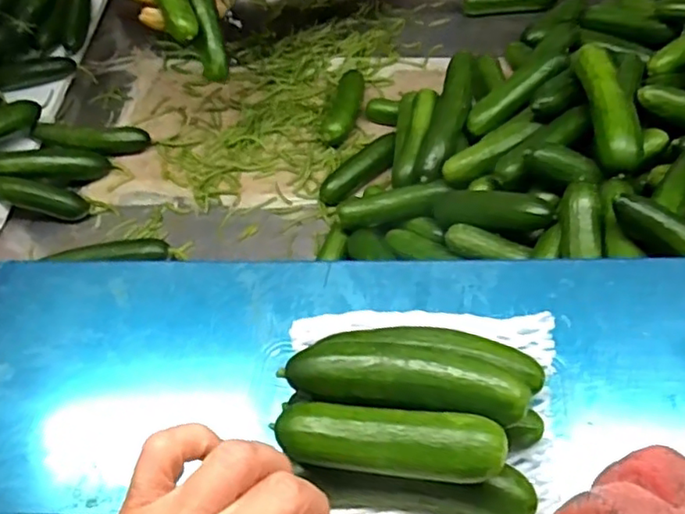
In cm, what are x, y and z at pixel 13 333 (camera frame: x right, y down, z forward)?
(-22.1, 5.2, 41.4)

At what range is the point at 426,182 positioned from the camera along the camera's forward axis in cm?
59.5

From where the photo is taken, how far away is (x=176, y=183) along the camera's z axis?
0.70 metres

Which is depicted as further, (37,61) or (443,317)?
(37,61)

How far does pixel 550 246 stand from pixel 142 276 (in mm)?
318

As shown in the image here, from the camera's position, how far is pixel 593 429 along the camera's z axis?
339mm

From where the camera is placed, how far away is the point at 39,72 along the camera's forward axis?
0.78 metres

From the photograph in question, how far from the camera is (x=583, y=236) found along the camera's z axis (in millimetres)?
475

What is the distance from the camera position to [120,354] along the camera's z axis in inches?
15.55

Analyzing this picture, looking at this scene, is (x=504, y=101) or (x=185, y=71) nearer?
(x=504, y=101)

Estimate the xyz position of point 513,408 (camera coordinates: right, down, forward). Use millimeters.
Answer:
(78, 69, 279)

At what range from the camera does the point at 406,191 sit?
0.59m

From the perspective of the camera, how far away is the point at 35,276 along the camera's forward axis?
1.449 ft

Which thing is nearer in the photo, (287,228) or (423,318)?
(423,318)

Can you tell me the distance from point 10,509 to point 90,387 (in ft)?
0.26

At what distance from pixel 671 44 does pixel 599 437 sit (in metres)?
0.51

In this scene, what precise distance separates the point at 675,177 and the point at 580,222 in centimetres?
10.1

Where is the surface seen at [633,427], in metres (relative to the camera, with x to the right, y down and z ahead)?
(0.160, 0.093, 0.337)

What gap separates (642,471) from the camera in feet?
0.86

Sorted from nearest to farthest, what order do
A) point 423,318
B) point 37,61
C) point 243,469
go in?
1. point 243,469
2. point 423,318
3. point 37,61

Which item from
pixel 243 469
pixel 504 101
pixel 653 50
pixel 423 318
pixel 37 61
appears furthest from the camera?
pixel 37 61

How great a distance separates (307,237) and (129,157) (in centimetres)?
25.2

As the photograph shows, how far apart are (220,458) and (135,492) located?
38mm
